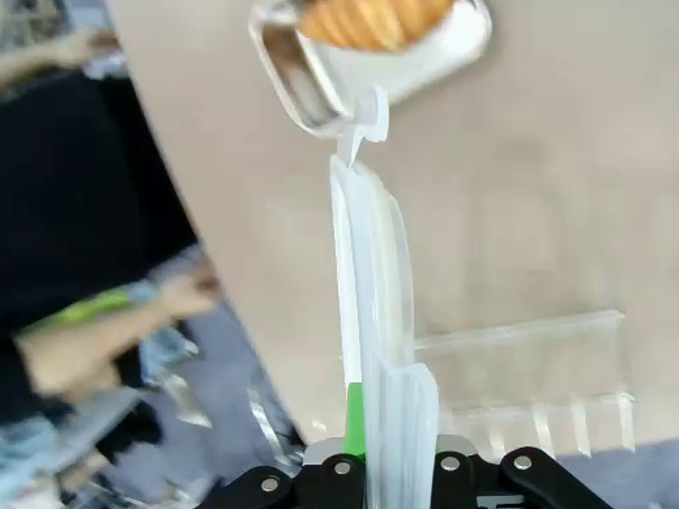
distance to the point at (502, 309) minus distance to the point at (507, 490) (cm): 33
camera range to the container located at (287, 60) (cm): 41
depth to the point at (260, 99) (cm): 47
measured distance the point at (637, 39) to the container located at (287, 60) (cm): 30
